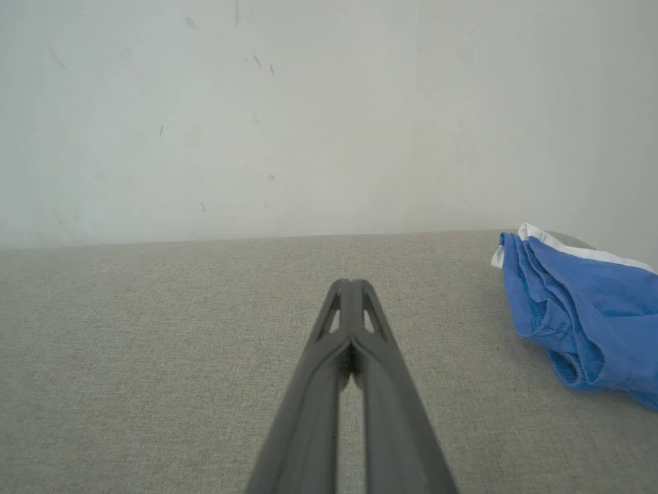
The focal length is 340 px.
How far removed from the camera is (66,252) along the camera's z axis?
1.493ft

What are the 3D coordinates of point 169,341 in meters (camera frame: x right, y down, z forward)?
(-0.128, 0.076, 0.278)

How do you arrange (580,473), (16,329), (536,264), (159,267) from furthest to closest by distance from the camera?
(159,267) > (16,329) > (536,264) > (580,473)

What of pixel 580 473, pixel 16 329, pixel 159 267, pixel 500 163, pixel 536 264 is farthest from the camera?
pixel 500 163

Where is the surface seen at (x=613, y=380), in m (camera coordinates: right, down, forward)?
(0.171, 0.081, 0.187)

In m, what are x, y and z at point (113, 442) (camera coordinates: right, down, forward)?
(-0.131, 0.119, 0.209)

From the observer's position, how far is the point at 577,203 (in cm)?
54.3

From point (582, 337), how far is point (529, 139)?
39.3 cm

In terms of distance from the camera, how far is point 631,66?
1.415 ft

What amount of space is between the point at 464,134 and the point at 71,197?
65.5cm

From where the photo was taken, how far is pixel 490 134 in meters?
0.494

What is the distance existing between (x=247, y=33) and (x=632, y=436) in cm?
55.8

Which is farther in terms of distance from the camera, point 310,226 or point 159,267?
point 310,226

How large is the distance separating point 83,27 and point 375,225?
19.61 inches

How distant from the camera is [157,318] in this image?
11.97 inches

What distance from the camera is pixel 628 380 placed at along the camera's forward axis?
0.183 metres

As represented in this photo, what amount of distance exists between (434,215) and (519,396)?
1.275 feet

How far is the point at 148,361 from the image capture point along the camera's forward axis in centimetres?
26.0

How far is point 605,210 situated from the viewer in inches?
21.50

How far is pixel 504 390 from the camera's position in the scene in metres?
0.221

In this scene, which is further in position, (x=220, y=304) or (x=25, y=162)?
(x=25, y=162)

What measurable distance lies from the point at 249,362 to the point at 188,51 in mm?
426

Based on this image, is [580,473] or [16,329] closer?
[580,473]
